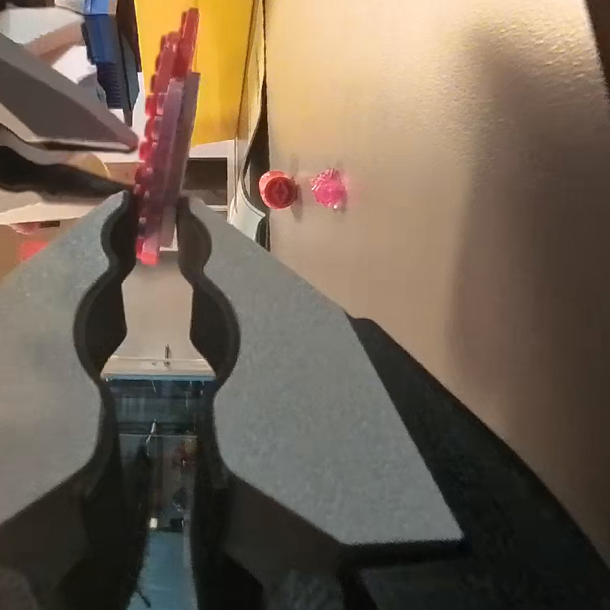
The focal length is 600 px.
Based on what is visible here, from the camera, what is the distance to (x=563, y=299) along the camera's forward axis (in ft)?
0.298

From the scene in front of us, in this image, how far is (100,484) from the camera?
68 millimetres

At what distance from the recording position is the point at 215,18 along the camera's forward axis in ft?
1.693

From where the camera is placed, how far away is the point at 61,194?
0.154 m

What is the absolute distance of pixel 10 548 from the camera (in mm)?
60

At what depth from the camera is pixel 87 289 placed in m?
0.095

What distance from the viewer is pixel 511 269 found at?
0.338ft

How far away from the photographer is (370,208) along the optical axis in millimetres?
175
